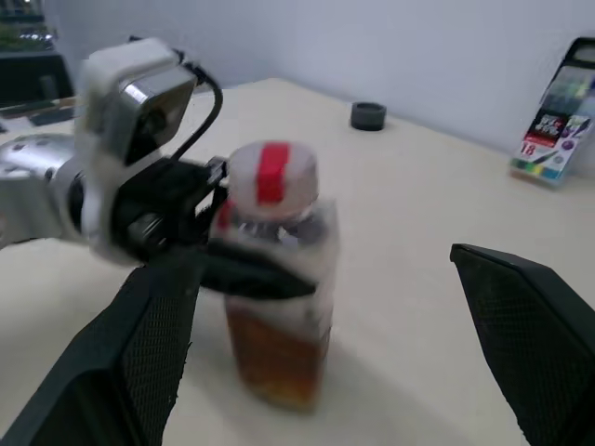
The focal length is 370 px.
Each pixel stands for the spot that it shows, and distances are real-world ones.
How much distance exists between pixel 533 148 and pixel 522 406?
566 millimetres

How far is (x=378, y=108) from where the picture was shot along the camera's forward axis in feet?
2.309

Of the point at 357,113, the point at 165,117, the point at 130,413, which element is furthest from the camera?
the point at 357,113

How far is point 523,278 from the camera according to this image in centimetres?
7.4

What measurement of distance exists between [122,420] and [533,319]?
0.250ft

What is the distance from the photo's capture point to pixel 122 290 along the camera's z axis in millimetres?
73

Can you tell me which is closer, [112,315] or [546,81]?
[112,315]

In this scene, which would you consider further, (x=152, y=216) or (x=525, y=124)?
(x=525, y=124)

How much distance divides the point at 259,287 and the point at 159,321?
97mm

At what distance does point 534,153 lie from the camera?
1.725ft

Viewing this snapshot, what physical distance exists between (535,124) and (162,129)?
547 mm

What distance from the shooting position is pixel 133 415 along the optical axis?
61 millimetres

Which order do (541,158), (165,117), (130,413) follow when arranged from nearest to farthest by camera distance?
(130,413)
(165,117)
(541,158)

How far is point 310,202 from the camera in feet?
0.554

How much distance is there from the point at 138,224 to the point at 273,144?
8.3 centimetres

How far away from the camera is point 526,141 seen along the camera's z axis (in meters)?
0.533

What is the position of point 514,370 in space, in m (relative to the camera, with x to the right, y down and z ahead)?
(0.045, 0.030, 0.074)

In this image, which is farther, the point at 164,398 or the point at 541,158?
the point at 541,158

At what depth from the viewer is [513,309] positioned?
7.5 cm

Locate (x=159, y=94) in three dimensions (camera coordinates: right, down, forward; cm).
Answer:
(-6.1, -5.8, 16.5)

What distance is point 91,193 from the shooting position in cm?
18.9

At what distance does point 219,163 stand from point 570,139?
0.515 metres

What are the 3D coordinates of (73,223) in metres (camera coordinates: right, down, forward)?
(-0.134, 0.000, 0.223)
